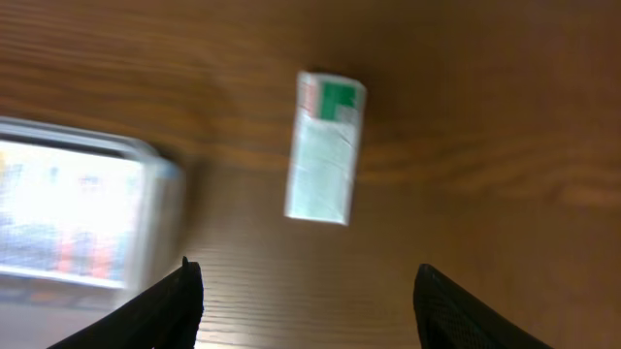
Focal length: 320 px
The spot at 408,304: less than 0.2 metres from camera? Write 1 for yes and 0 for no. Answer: 0
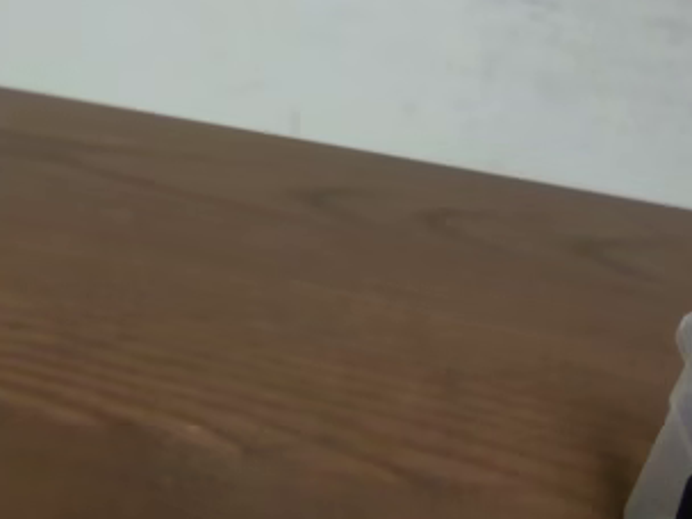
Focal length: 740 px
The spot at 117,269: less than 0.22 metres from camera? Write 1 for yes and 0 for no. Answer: 0
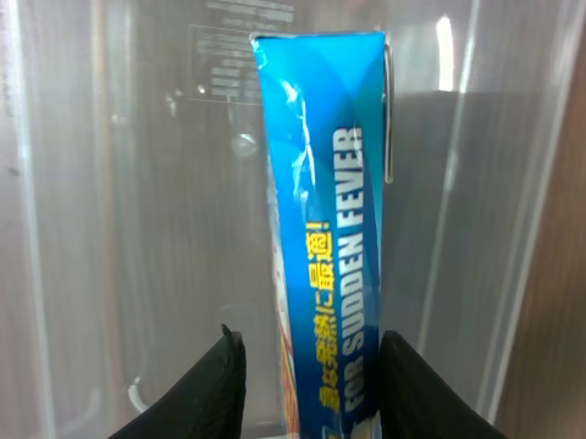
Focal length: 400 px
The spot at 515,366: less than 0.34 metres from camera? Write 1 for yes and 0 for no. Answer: 1
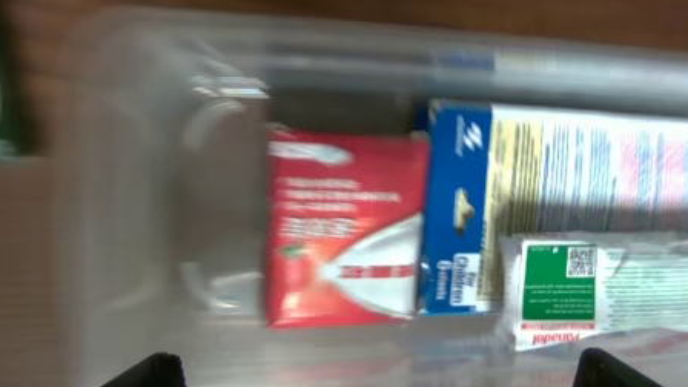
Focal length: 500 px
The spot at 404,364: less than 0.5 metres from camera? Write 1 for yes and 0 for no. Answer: 1
